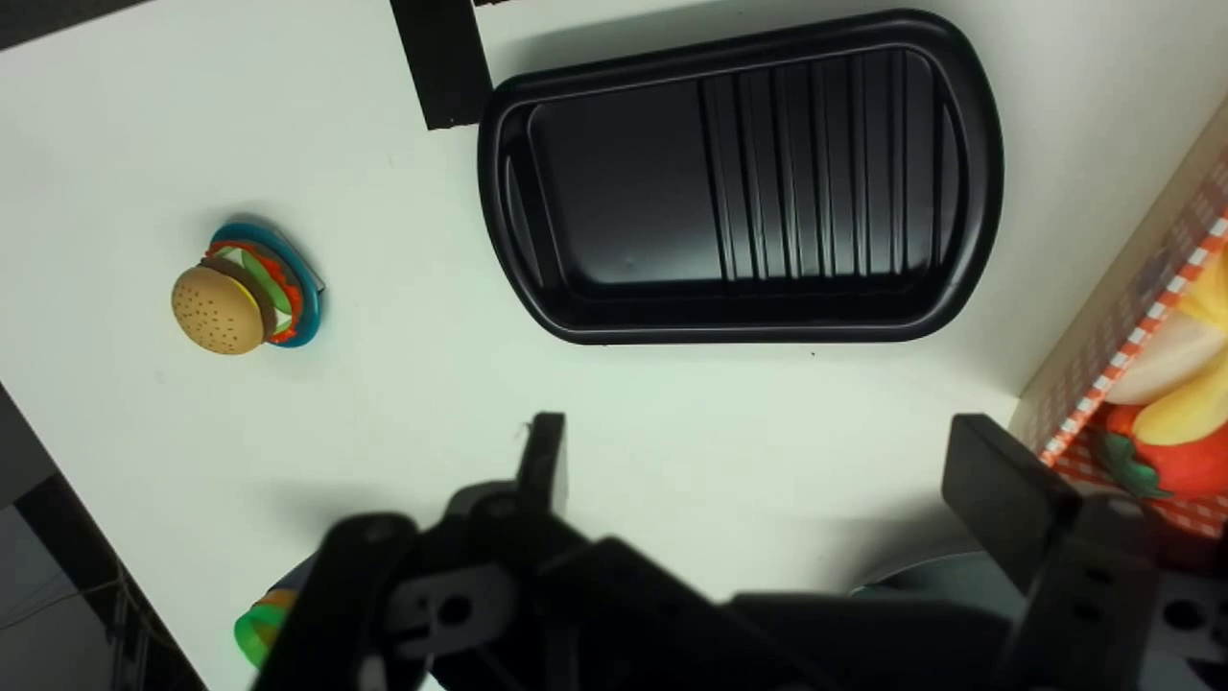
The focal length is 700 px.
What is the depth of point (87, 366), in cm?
66.1
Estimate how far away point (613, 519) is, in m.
0.522
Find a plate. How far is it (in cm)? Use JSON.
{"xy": [946, 580], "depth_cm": 43.3}
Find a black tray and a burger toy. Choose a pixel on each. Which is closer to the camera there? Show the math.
Black tray: at (623, 202), depth ≈ 39.4 cm
Burger toy: at (225, 306), depth ≈ 47.5 cm
Compare the depths: 39.4 < 47.5
Closer: black tray
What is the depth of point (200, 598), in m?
0.822
